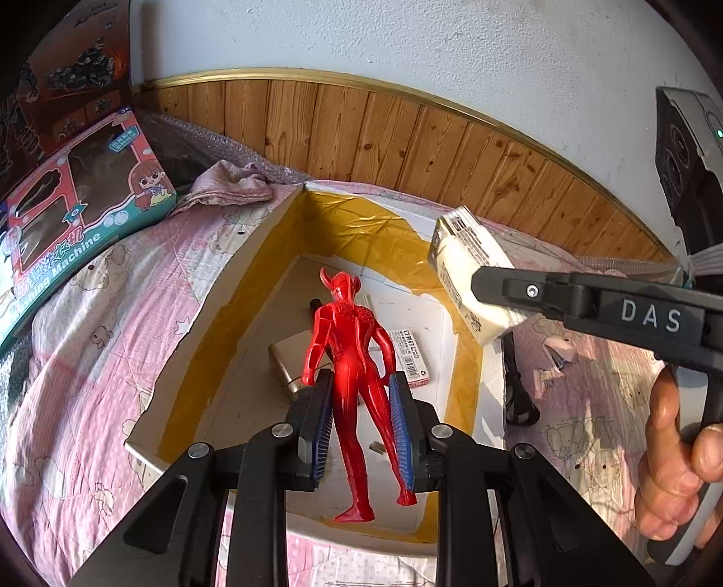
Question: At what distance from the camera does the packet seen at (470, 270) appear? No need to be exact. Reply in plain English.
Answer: The camera sees the packet seen at (470, 270) at a depth of 141 mm.

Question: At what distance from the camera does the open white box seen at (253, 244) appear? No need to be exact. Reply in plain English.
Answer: The camera sees the open white box seen at (253, 244) at a depth of 234 mm.

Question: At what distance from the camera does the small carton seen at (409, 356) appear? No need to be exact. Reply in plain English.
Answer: The camera sees the small carton seen at (409, 356) at a depth of 305 mm.

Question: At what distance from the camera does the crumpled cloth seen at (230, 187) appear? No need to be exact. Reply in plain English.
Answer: The camera sees the crumpled cloth seen at (230, 187) at a depth of 397 mm.

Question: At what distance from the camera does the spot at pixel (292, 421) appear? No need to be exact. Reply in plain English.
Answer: The camera sees the spot at pixel (292, 421) at a depth of 86 mm.

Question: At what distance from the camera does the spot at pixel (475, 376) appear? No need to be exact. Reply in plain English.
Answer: The camera sees the spot at pixel (475, 376) at a depth of 224 mm.

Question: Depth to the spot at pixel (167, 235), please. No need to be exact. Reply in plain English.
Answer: Looking through the camera, the spot at pixel (167, 235) is about 338 mm away.

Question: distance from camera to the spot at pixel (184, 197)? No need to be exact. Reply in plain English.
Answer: From the viewpoint of this photo, the spot at pixel (184, 197) is 344 mm away.

